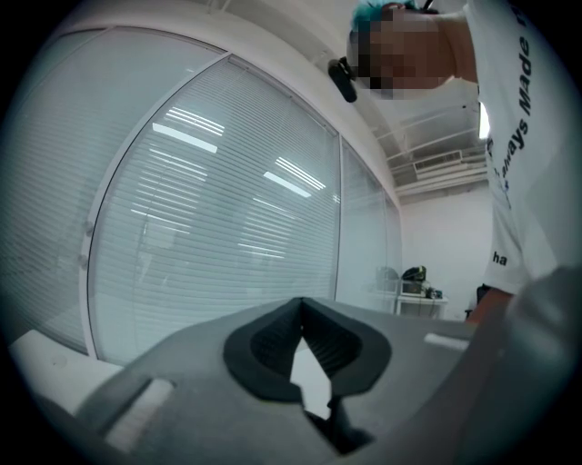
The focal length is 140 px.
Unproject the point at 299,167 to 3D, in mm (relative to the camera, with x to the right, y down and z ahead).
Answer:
(47, -401, 809)

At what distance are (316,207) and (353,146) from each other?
1224 mm

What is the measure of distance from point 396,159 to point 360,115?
4.926 feet

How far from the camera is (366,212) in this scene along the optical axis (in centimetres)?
145.3

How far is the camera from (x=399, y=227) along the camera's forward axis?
2.650m

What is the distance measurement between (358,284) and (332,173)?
41.35 inches

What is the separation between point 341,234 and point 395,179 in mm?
3506

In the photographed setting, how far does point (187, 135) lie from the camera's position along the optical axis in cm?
41.6

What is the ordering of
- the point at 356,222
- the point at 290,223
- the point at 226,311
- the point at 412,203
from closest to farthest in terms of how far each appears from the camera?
1. the point at 226,311
2. the point at 290,223
3. the point at 356,222
4. the point at 412,203

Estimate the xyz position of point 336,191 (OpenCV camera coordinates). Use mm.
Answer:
(364, -331, 1063)

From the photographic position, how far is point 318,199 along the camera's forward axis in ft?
2.935

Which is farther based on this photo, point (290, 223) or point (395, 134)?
point (395, 134)

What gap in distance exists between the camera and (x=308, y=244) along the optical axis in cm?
79.2

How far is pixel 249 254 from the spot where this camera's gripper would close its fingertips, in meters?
0.484

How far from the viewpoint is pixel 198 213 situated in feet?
1.455

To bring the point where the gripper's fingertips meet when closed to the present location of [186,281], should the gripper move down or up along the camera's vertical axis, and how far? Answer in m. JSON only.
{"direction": "down", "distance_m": 0.119}

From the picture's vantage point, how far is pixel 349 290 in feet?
3.577

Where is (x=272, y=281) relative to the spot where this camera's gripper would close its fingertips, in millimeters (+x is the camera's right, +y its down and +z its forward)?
(-99, 180, 500)

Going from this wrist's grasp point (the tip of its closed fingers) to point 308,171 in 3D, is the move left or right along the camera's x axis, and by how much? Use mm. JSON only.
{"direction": "right", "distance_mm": 102}

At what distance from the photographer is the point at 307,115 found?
37.38 inches

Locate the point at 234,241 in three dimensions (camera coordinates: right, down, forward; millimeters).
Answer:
(-230, 38, 520)

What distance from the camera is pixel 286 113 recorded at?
2.606ft

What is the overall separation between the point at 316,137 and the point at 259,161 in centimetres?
64.5

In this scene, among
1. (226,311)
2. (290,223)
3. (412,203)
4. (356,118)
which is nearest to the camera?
(226,311)

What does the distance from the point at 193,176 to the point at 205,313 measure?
20.47 inches

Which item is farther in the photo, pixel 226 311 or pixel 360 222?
pixel 360 222

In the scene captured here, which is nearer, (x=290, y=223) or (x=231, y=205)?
(x=231, y=205)
